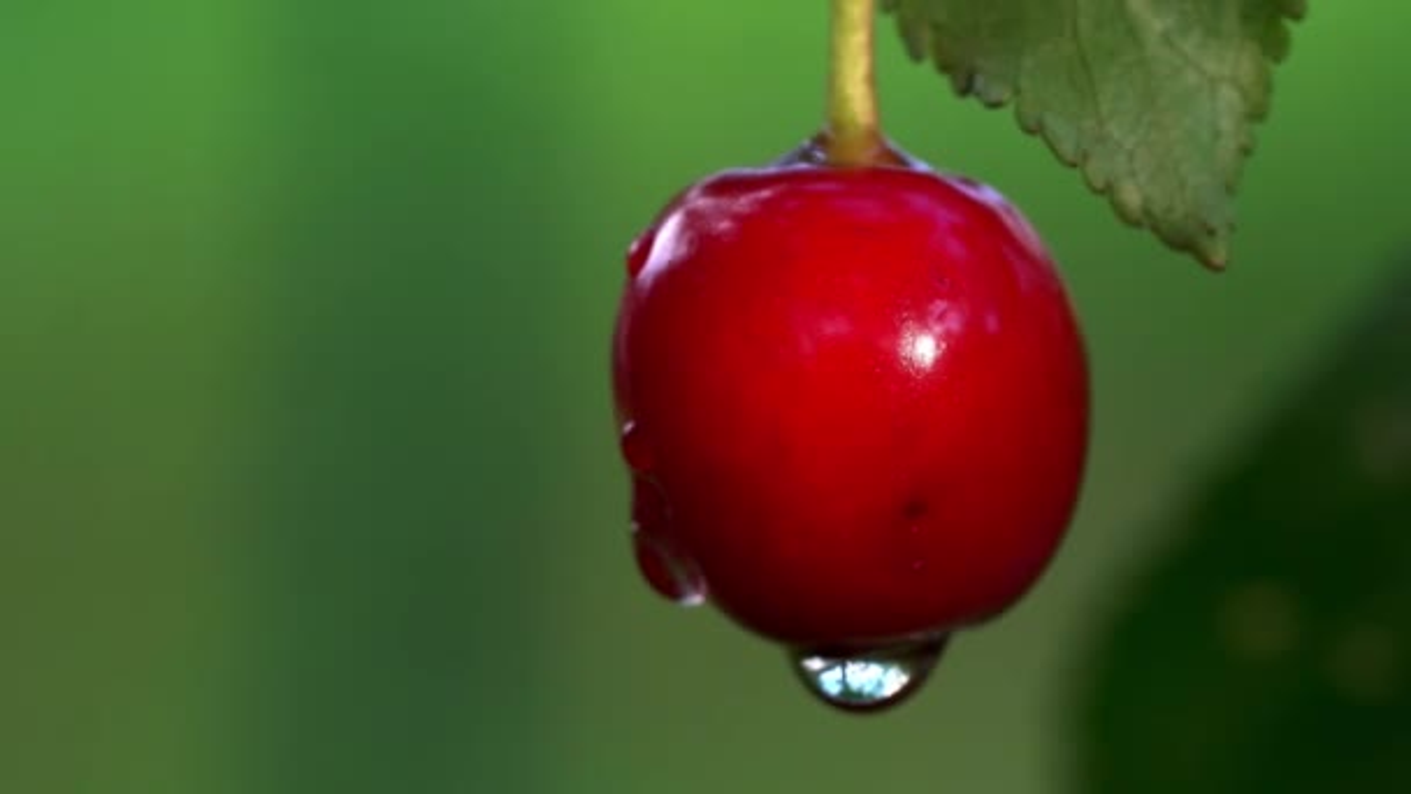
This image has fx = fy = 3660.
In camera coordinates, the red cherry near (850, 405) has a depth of 14.2 cm.
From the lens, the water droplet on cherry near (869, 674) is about 15.0 cm away.
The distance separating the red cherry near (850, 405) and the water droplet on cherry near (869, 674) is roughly 1.4 cm.
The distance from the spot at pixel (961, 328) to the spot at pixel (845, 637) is 1.4 cm.
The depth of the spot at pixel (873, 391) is 14.2 cm.
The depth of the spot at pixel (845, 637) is 14.7 cm.
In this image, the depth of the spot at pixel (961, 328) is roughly 14.4 cm.
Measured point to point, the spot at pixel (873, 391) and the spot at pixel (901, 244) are 0.6 cm apart.
